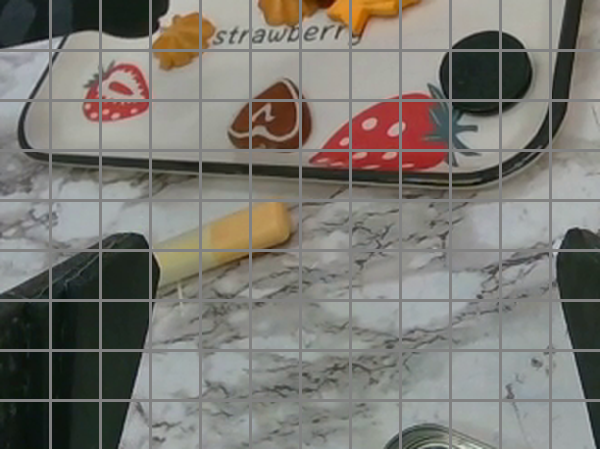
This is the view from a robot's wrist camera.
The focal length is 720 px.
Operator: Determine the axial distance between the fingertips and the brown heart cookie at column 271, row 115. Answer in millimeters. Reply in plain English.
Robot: The gripper's remaining advance to be level with the brown heart cookie at column 271, row 115 is 190 mm.
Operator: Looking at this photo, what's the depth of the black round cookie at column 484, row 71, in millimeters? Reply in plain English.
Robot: The camera's distance to the black round cookie at column 484, row 71 comes out to 351 mm.
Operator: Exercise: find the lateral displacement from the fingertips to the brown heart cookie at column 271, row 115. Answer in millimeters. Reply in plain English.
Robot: With respect to the gripper tips, the lateral displacement of the brown heart cookie at column 271, row 115 is 51 mm to the left.
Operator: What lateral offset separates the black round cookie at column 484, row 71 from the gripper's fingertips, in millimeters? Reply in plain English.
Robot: The lateral shift required before the jaws line up with the black round cookie at column 484, row 71 is 60 mm to the right.
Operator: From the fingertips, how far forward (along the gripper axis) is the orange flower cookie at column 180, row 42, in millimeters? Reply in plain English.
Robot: Counting only the direction the gripper points, the orange flower cookie at column 180, row 42 is ahead of the jaw tips by 273 mm.
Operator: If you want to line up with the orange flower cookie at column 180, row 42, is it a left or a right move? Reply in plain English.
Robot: In the photo, the orange flower cookie at column 180, row 42 is found to the left of the gripper.
